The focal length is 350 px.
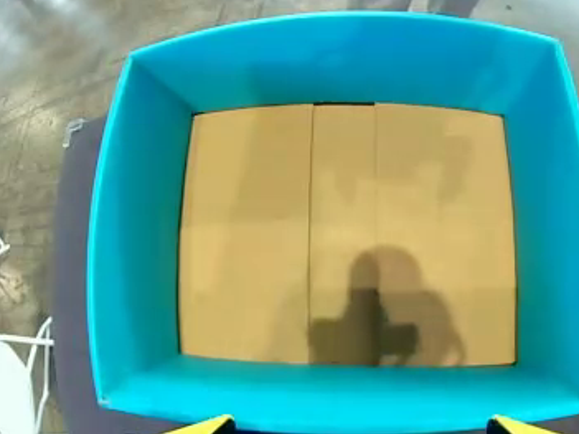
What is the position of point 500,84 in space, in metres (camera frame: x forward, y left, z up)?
(0.282, -0.194, 0.142)

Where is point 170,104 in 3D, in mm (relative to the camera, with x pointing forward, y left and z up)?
(351, 131, 124)

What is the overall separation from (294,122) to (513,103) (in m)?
0.234

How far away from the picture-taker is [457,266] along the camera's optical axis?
0.308m

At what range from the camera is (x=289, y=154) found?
36.6 centimetres

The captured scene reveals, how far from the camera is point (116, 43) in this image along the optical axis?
1.594 m

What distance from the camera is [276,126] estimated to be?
376 millimetres

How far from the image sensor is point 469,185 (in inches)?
12.70

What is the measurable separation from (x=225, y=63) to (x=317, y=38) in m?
0.089

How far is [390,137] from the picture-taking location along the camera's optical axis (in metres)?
0.349

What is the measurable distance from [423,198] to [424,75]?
0.125m

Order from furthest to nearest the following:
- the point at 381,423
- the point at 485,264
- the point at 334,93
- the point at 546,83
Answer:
1. the point at 334,93
2. the point at 485,264
3. the point at 546,83
4. the point at 381,423

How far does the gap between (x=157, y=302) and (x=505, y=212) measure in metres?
0.362

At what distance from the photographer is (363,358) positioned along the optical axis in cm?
30.8

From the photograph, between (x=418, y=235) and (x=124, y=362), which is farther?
(x=418, y=235)

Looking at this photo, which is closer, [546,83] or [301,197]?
[546,83]

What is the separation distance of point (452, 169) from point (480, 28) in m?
0.154

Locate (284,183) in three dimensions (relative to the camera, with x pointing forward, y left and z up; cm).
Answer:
(36.1, 0.6, 3.4)

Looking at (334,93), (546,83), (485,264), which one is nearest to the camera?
(546,83)

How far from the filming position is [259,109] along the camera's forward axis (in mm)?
385

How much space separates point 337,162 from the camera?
0.354 meters

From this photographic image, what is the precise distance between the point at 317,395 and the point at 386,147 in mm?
247

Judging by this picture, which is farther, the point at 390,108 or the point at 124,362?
the point at 390,108
